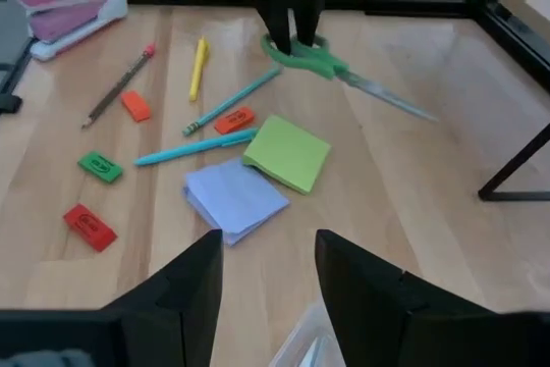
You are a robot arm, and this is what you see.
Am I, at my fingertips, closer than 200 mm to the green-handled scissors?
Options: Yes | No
No
